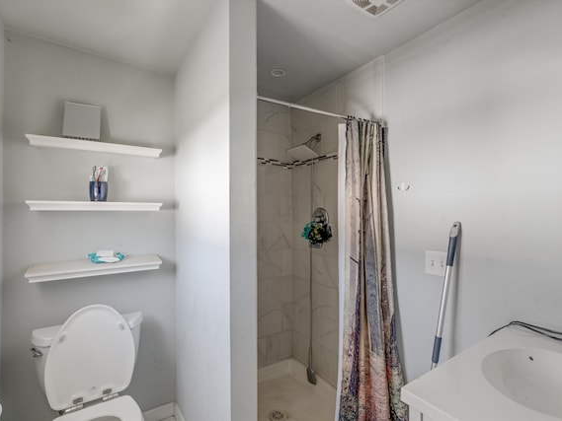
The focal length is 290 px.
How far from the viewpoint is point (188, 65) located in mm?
1824

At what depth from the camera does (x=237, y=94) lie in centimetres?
128

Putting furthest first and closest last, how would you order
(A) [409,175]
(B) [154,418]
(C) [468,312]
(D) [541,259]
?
(B) [154,418] → (A) [409,175] → (C) [468,312] → (D) [541,259]

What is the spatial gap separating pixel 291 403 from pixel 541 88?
2397 mm

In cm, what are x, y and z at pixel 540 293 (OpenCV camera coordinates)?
(107, 34, 114)

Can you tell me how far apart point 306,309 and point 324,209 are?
2.91ft

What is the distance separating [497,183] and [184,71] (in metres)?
1.92

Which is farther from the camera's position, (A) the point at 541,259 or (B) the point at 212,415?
(B) the point at 212,415

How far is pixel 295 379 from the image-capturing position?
2455 mm

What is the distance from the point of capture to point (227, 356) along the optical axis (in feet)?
4.14

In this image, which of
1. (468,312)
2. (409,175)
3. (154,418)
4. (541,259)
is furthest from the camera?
(154,418)

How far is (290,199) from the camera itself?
2598 mm

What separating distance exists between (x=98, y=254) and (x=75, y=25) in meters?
1.28

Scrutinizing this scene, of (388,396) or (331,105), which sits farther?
(331,105)

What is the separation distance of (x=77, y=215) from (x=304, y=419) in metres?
2.00

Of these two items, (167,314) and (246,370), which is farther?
(167,314)

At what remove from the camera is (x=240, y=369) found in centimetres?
126

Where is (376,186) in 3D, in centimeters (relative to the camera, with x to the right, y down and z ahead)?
(57, -14, 169)

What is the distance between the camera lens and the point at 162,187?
80.2 inches

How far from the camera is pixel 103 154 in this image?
185 centimetres

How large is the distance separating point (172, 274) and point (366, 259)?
136 cm

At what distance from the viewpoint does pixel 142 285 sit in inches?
76.9

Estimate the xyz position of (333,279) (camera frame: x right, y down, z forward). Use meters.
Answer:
(0.41, 0.53, 2.19)
